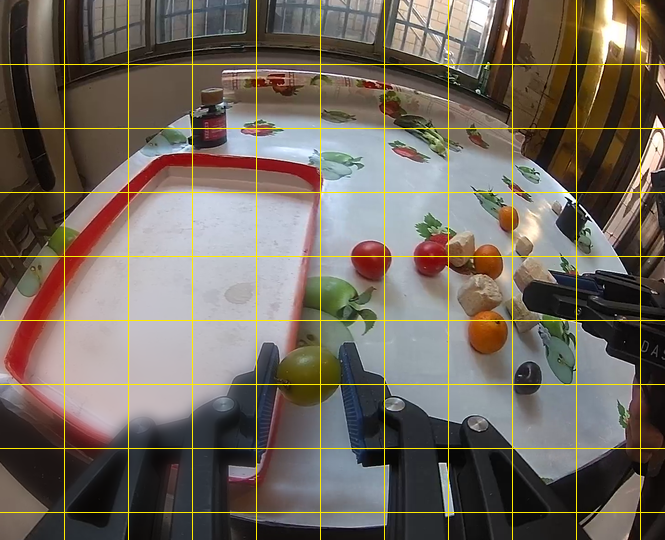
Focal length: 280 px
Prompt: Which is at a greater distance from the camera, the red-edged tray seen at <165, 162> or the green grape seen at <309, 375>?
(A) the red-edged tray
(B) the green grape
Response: A

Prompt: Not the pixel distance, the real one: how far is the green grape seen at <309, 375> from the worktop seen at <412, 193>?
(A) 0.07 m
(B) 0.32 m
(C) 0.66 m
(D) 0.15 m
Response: B

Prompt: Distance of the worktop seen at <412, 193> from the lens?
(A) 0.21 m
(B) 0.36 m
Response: B

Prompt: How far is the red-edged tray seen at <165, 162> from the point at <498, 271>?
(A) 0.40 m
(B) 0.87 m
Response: A

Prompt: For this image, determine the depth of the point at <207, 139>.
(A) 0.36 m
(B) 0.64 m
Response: A

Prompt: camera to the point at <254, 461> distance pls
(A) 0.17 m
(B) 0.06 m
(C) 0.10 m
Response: B

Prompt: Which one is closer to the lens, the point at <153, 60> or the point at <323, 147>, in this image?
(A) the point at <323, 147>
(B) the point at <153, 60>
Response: A

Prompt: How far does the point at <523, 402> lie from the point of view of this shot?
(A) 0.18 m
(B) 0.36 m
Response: A

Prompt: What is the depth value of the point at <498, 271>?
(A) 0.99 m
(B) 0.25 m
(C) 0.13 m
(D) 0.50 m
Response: B

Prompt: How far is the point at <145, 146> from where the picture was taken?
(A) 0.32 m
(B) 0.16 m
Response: A

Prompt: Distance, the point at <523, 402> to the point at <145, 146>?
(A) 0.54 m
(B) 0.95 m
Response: A

